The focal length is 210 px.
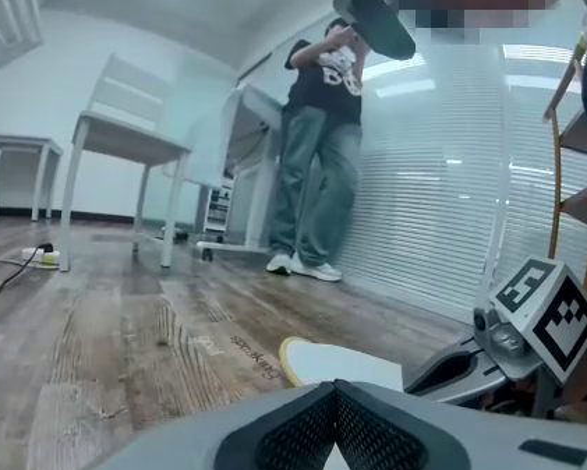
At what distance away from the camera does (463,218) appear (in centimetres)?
66.1

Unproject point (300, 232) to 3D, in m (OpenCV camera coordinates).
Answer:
(0.032, -0.014, 0.995)

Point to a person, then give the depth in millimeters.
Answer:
(321, 144), 982 millimeters

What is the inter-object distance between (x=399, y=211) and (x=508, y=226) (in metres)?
0.443

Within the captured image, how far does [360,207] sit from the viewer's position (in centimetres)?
101.8

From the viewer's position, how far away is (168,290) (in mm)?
461

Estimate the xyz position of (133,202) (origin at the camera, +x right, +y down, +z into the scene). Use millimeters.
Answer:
(-1926, -449, 2325)

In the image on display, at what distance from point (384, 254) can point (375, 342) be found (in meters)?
0.591

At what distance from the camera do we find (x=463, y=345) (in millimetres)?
162

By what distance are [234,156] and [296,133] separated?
646 millimetres

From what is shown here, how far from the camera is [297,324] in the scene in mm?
398

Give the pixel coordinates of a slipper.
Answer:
[340,364]

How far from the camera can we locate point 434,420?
1.86 inches

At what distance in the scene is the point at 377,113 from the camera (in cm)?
103.6

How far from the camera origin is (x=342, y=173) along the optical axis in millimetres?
925

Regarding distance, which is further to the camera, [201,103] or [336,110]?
[201,103]

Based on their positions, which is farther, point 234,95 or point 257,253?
point 257,253

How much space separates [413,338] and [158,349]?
499 millimetres
